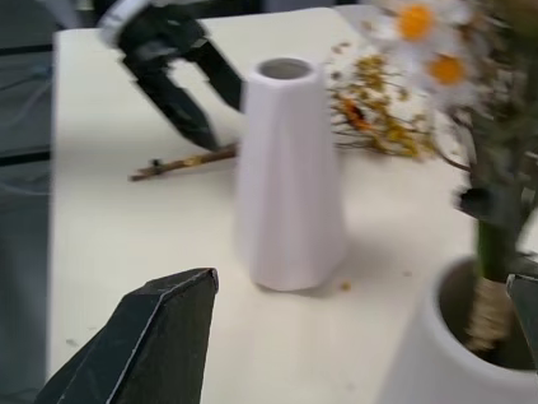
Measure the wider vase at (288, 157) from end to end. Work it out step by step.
Actual span ≈ 14.6 cm
Edge pixels: (284, 57), (294, 289)
Apparent span = sqrt((294 - 284)^2 + (289 - 57)^2) = 232 px
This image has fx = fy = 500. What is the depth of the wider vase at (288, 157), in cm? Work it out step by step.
Distance from the camera = focal length * actual span / apparent span = 500 * 14.6 / 232 = 31.5 cm
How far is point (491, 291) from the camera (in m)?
0.17
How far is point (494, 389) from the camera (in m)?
0.15
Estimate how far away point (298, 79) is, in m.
0.27
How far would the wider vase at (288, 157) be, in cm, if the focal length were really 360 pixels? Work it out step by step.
Distance from the camera = focal length * actual span / apparent span = 360 * 14.6 / 232 = 22.7 cm
